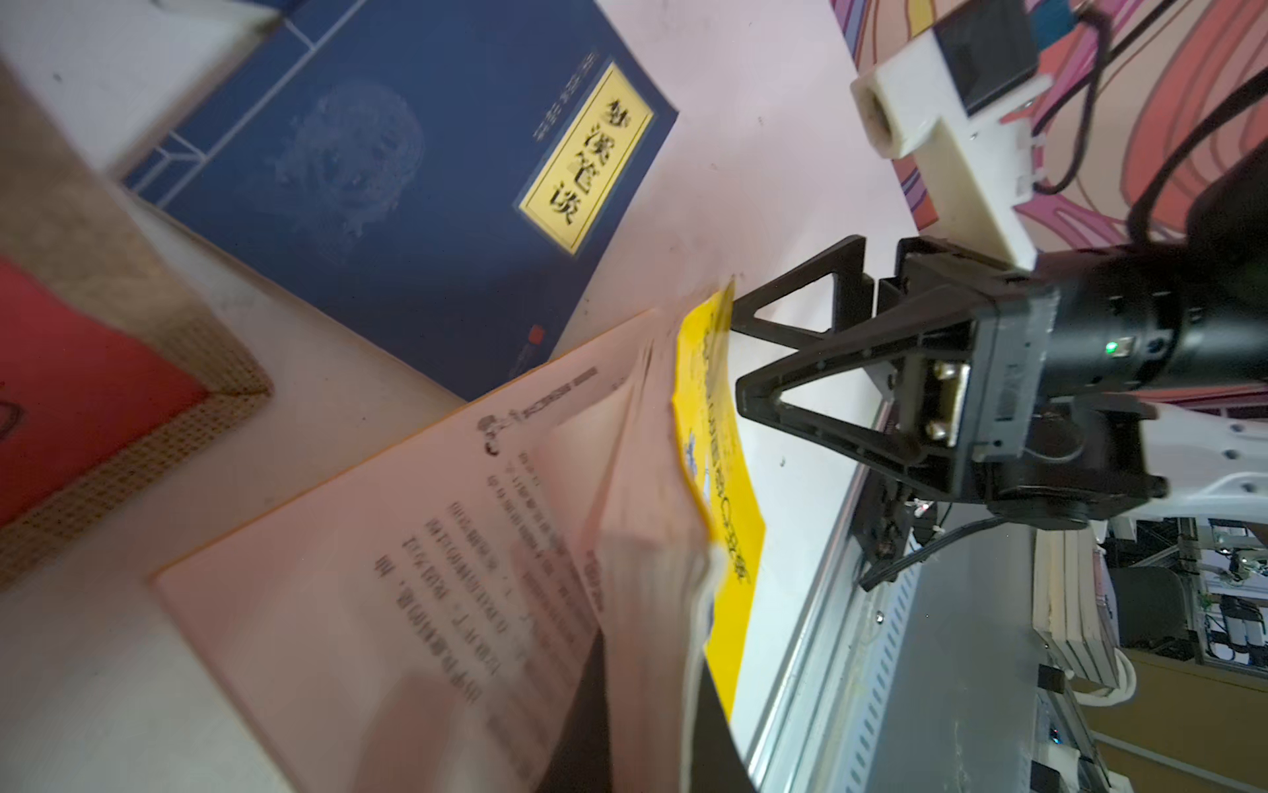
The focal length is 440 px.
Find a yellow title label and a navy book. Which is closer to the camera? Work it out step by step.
Yellow title label: pixel (565, 196), depth ≈ 20.5 cm
Navy book: pixel (411, 163), depth ≈ 16.7 cm
Compare the depths: 16.7 < 20.5
Answer: navy book
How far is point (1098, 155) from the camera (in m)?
0.432
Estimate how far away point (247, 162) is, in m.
0.138
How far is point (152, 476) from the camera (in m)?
0.123
